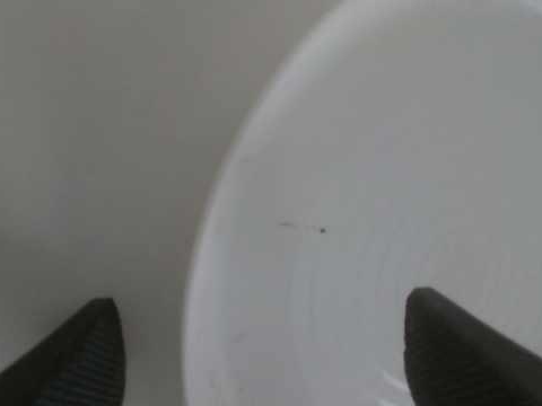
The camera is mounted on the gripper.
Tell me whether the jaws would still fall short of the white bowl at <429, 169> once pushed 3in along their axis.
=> No
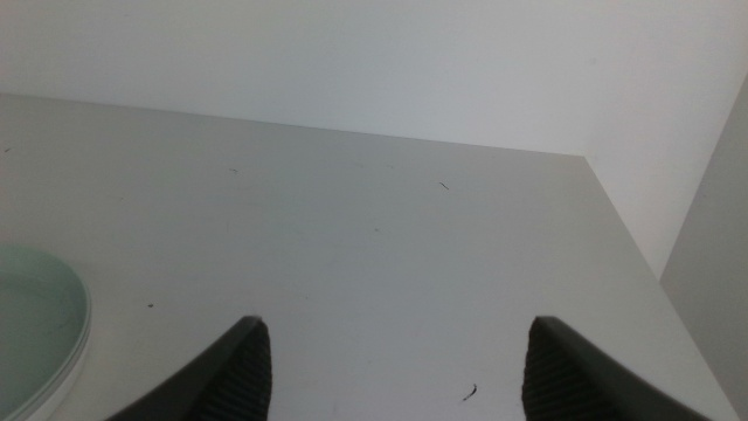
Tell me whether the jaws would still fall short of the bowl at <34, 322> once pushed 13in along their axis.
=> No
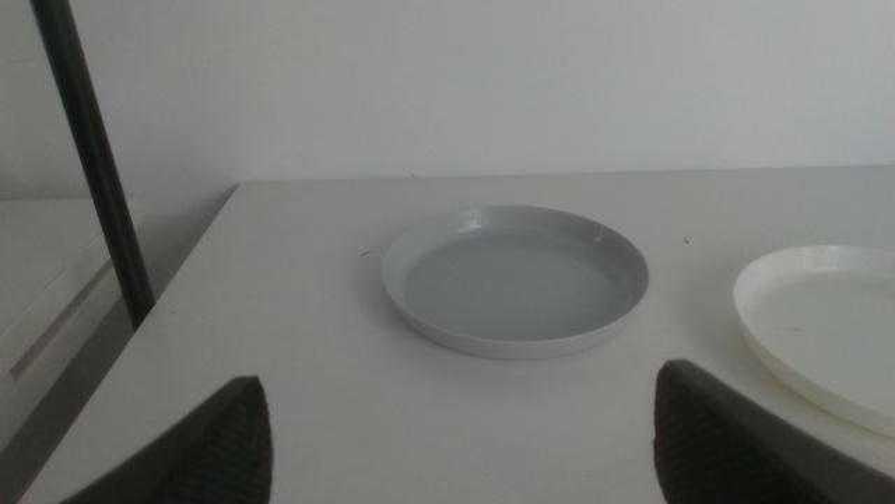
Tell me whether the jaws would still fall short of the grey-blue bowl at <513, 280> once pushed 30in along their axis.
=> No
